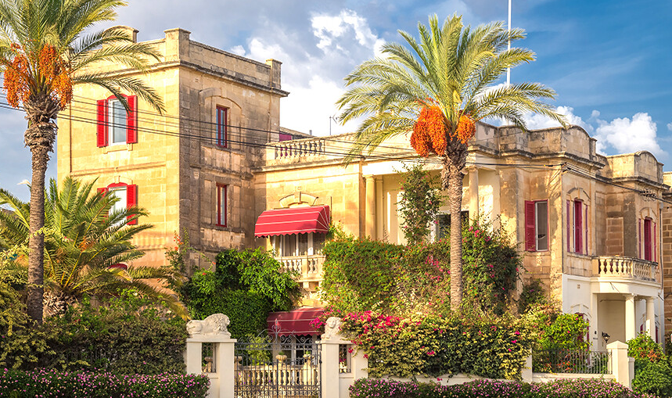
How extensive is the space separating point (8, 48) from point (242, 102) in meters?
15.8

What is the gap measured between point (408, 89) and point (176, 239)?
1077cm

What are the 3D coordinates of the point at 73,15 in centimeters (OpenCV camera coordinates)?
(-687, -481, 2803)

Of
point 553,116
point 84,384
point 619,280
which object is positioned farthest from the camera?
point 619,280

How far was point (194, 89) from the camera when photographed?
40405 mm

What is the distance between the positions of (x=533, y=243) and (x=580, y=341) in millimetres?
3949

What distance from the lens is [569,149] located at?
40.0 meters

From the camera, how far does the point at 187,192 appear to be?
39.9 metres

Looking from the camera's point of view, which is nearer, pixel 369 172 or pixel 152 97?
pixel 152 97

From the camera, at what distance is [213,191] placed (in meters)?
41.3

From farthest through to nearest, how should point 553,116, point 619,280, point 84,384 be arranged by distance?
point 619,280
point 553,116
point 84,384

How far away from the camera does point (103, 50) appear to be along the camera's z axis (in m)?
28.9

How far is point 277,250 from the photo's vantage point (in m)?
42.2

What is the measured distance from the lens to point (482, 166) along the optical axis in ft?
125

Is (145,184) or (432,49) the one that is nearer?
(432,49)

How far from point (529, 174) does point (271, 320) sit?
1088cm

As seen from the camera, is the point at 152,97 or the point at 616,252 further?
the point at 616,252

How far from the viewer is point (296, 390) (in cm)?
2965

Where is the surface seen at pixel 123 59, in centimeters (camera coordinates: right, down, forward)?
(-584, -382, 2943)

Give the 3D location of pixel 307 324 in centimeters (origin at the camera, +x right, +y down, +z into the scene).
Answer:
(-102, 452, 3884)

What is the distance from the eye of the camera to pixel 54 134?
91.2ft

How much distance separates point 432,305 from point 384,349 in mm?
6182

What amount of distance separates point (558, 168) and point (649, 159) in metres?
7.91
